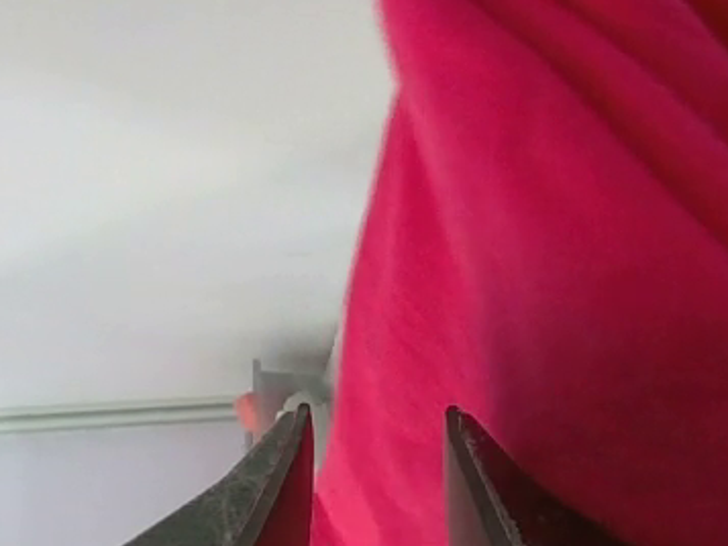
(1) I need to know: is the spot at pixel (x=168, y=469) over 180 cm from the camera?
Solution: Nope
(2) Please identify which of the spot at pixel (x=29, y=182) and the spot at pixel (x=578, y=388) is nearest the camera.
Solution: The spot at pixel (x=578, y=388)
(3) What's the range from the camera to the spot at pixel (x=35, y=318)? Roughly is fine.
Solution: 77 cm
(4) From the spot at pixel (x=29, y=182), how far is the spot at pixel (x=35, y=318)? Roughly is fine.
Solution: 27 cm
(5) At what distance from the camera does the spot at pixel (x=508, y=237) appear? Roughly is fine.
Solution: 13 cm
